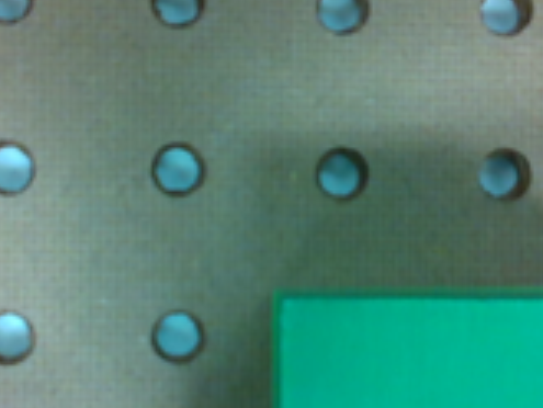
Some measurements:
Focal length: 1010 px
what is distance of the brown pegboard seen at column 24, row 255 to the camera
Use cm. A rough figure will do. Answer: 15
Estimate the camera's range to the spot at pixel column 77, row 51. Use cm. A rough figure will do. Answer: 15
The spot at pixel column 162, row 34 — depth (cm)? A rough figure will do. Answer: 15
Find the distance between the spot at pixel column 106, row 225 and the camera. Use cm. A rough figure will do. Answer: 15
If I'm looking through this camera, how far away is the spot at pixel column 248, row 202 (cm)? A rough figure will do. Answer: 15
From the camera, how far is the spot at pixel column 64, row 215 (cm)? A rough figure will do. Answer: 15
